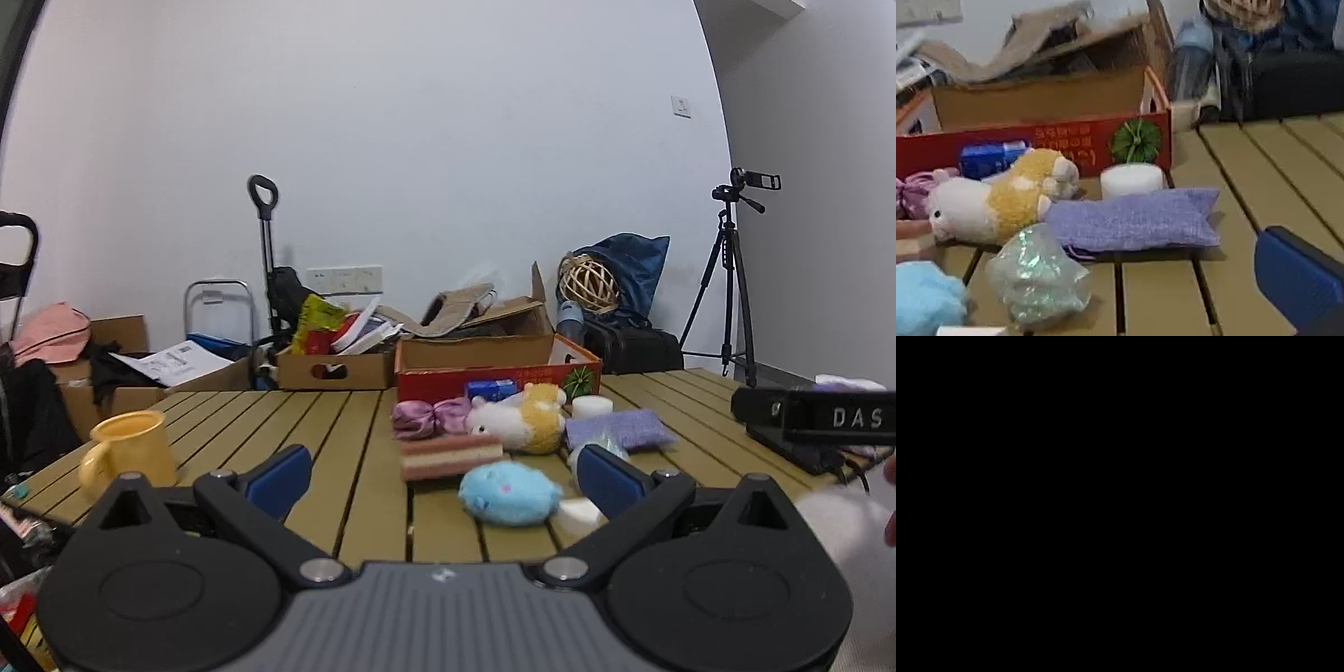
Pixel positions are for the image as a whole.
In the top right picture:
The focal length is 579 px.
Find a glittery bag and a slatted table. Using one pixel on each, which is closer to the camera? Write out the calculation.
Glittery bag: pixel (1041, 276), depth ≈ 33.6 cm
Slatted table: pixel (1292, 179), depth ≈ 54.5 cm
Comparison: 33.6 < 54.5
Closer to the camera: glittery bag
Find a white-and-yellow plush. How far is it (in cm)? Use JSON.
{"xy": [1002, 202], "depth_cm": 46.4}
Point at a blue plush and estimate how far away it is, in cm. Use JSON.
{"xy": [909, 306], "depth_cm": 32.9}
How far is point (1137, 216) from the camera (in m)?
0.429
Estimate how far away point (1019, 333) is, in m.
0.347
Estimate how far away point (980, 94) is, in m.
0.823
